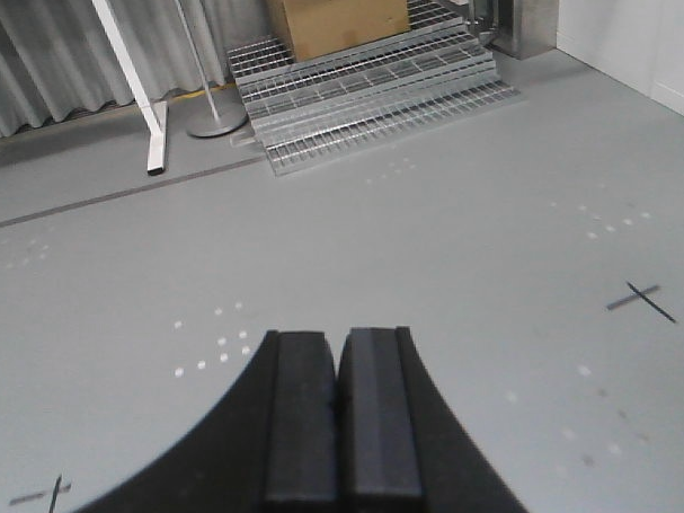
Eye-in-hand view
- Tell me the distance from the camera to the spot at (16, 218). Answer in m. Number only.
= 2.00
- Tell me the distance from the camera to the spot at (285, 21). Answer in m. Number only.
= 2.10
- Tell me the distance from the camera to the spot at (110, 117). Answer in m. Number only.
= 2.58
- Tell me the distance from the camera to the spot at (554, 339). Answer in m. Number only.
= 1.20
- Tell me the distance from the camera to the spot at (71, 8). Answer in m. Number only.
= 2.32
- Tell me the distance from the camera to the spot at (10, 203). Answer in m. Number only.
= 2.10
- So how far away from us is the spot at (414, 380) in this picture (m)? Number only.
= 0.13
